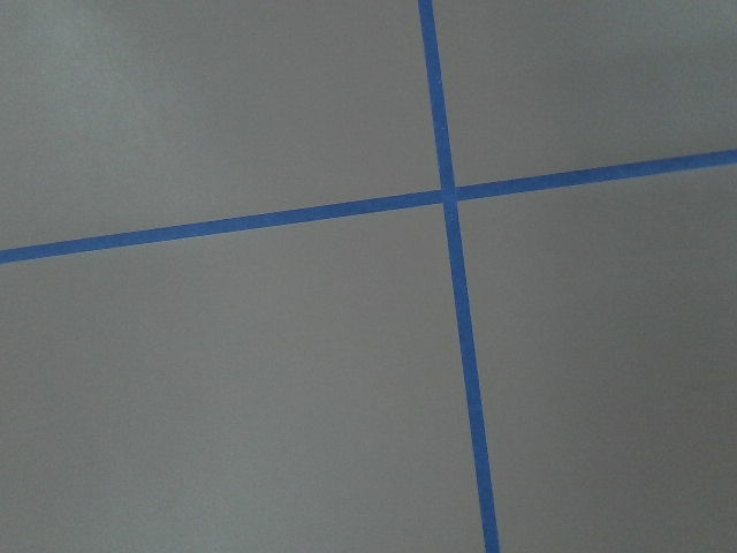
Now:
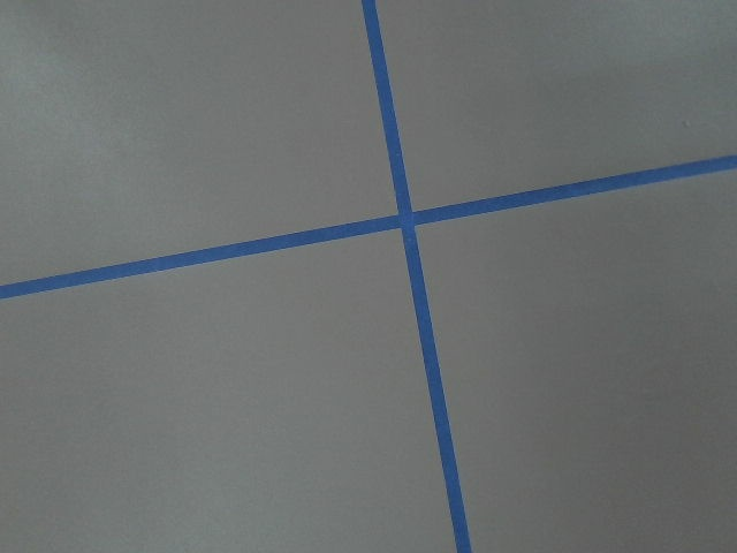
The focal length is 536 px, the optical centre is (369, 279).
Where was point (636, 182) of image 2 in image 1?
[688, 166]
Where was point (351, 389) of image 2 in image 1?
[385, 364]
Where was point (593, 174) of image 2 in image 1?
[644, 156]
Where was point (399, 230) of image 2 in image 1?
[440, 205]
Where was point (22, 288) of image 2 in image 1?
[61, 247]
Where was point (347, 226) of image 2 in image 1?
[388, 199]
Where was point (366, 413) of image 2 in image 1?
[399, 387]
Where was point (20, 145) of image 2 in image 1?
[63, 105]
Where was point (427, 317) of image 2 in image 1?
[465, 294]
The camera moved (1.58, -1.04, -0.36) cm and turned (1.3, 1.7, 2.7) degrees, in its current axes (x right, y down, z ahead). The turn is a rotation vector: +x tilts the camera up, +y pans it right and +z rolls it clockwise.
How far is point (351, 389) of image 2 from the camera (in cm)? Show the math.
Match in image 1: (385, 364)
Lens distortion: small
With the camera's turn undone = (385, 364) rotated by (-1.3, -1.7, -2.7) degrees = (373, 376)
Disparity in x = 373 − 351 = 22 px
Pixels from centre = 373 − 369 = 4 px
Depth = (focal length × move right − pixels from centre × move ahead) ÷ disparity = (536 × 1.58 − 4 × (-0.36)) ÷ 22 = (846.88 − (-1.44)) ÷ 22 = 848.32 ÷ 22 = 38.6 cm
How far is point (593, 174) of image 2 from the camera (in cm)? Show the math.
Match in image 1: (644, 156)
Lens distortion: small
With the camera's turn undone = (644, 156) rotated by (-1.3, -1.7, -2.7) degrees = (617, 158)
Disparity in x = 617 − 593 = 24 px
Pixels from centre = 617 − 369 = 248 px
Depth = (focal length × move right − pixels from centre × move ahead) ÷ disparity = (536 × 1.58 − 248 × (-0.36)) ÷ 24 = (846.88 − (-89.28)) ÷ 24 = 936.16 ÷ 24 = 39.0 cm
